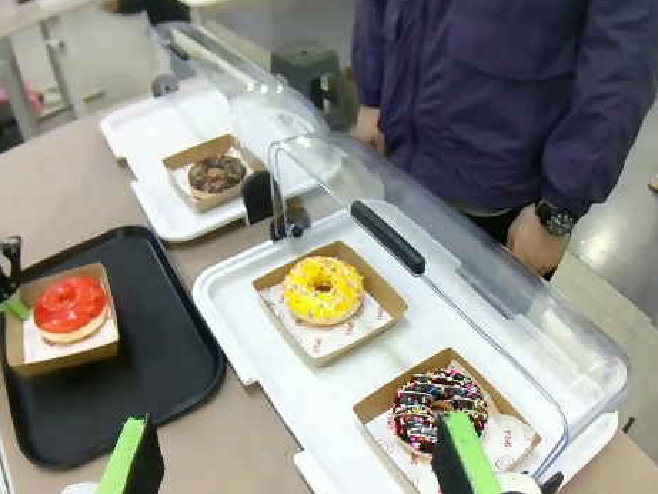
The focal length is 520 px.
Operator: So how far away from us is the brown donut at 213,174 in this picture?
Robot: approximately 77.8 cm
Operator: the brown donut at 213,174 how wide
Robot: approximately 8.7 cm
